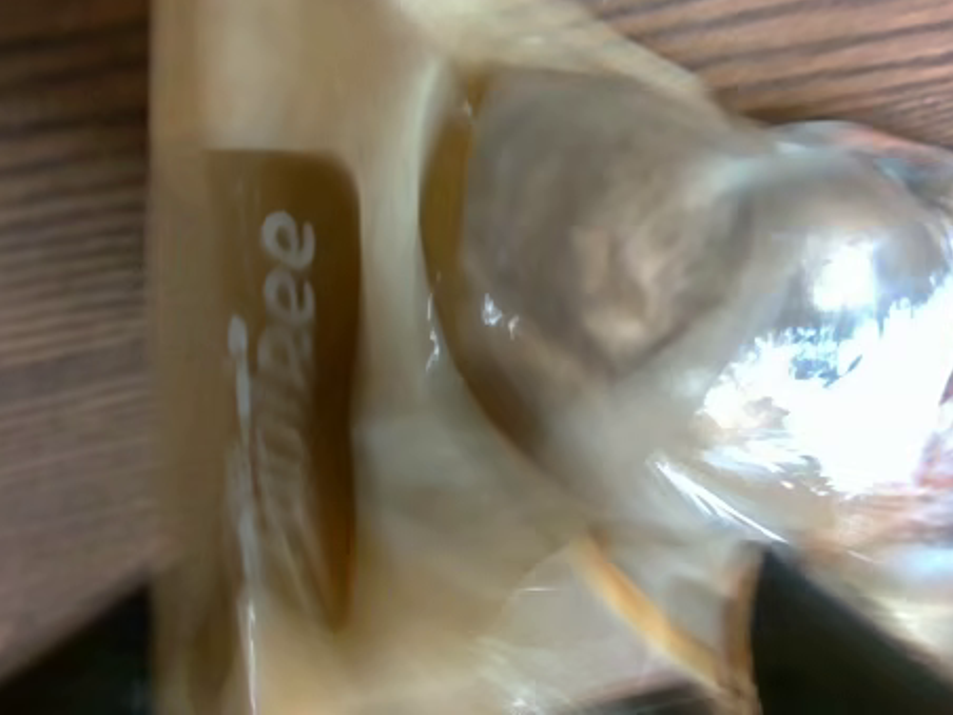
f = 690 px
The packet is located 62 mm from the end effector's fingertips.
